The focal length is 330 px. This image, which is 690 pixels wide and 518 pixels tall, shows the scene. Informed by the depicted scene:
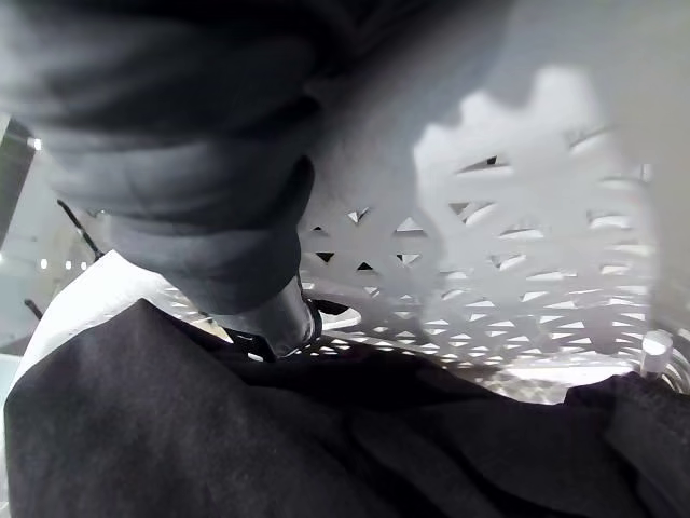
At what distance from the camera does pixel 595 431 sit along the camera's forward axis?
0.09 meters

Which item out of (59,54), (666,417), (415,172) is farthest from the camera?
(666,417)

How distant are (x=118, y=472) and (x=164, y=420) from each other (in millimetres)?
15

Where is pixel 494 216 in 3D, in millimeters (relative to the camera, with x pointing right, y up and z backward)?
(33, 11, -67)

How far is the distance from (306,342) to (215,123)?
8.0 centimetres

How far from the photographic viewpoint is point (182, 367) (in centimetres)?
9.8

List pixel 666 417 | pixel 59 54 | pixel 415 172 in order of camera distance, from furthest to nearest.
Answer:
1. pixel 666 417
2. pixel 415 172
3. pixel 59 54

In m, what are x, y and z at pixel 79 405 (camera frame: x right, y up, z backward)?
(-0.070, -0.037, -0.090)

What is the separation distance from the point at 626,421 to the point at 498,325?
1.58 inches

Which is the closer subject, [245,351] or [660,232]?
[660,232]

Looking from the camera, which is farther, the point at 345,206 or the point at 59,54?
the point at 345,206

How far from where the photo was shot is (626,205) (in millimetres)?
60

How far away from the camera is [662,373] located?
10.4cm

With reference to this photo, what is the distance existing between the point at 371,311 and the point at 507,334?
49mm

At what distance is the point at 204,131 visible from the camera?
43mm

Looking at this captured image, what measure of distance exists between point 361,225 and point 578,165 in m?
0.04

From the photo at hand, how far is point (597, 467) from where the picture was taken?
0.09 m

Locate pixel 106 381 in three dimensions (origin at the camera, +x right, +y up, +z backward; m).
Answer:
(-0.068, -0.033, -0.098)

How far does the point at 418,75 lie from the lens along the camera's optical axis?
0.05 meters

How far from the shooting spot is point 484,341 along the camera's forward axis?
125 mm

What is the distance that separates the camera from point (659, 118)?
0.153 ft

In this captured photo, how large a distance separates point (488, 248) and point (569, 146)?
0.03 metres
